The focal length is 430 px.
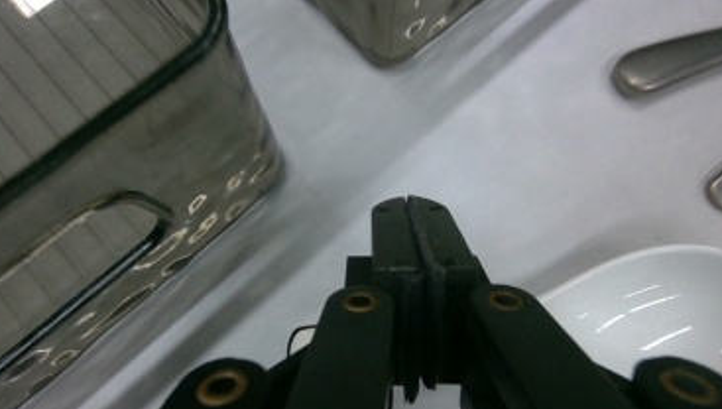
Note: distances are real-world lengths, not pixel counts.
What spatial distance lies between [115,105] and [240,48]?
3.91 inches

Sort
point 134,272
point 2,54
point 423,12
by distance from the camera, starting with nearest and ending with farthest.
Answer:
point 134,272, point 423,12, point 2,54

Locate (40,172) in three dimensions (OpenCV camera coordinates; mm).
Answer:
(-45, -5, 61)

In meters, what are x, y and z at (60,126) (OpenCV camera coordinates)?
(-0.099, -0.026, 0.143)

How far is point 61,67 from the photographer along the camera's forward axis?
0.148 meters

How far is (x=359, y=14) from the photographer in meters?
0.130

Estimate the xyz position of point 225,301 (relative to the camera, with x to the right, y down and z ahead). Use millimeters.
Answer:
(-41, 30, 130)

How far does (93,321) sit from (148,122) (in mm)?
70

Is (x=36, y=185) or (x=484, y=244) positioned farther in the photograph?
(x=484, y=244)

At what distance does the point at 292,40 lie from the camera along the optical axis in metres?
0.154

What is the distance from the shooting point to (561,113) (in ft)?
0.479

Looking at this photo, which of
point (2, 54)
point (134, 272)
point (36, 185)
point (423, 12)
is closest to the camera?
point (36, 185)

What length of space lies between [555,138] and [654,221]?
0.135ft

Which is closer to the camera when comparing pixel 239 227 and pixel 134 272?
pixel 134 272

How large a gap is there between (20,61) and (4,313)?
8.5 cm

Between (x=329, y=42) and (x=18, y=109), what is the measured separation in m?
0.107

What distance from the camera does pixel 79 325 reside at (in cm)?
10.8

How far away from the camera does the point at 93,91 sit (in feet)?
0.478

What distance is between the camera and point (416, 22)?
5.16 inches

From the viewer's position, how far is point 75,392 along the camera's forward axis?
4.88 inches

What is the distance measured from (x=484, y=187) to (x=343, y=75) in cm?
6.2

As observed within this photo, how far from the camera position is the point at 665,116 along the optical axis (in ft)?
0.476
